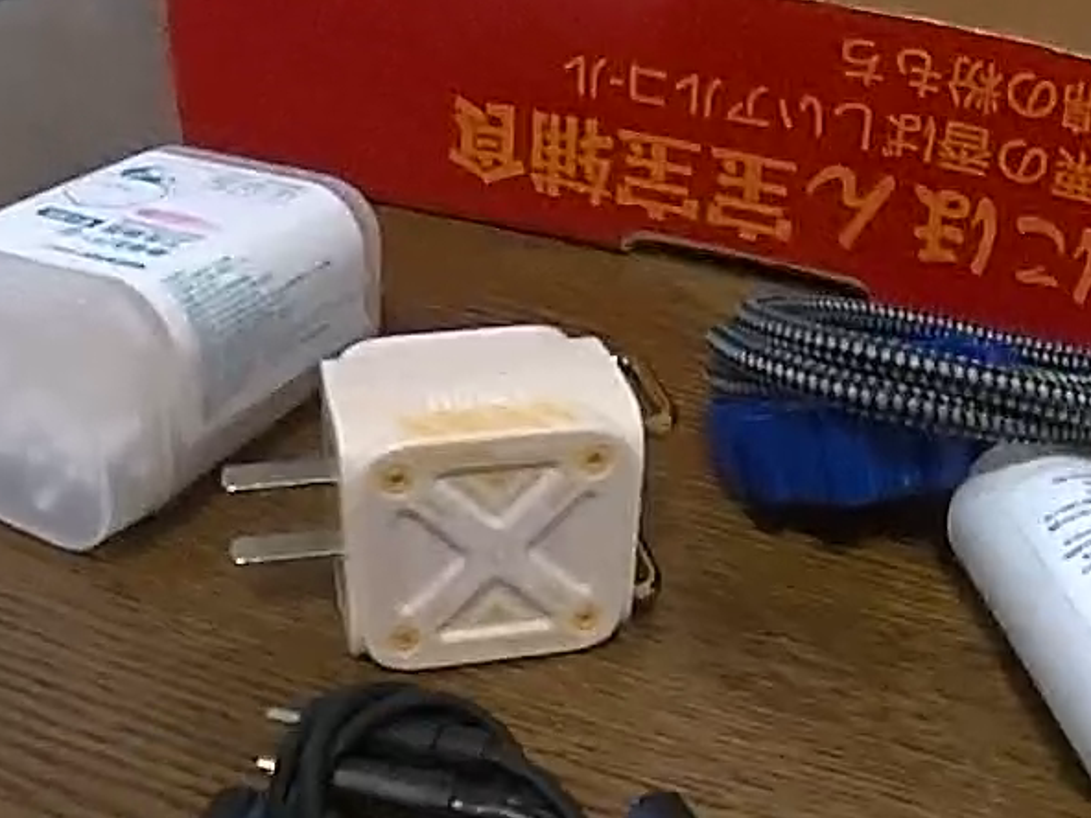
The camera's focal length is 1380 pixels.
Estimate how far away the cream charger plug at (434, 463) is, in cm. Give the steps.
Real size ≈ 4.9 cm
Edges: (422, 334), (454, 666)
Apparent size = √((454 - 422)² + (666 - 334)²) = 334 px
Depth = focal length · real size / apparent size = 1380 · 4.9 / 334 = 20.2 cm
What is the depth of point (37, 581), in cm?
22.0
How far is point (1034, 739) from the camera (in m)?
0.188
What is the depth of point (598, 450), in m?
0.187
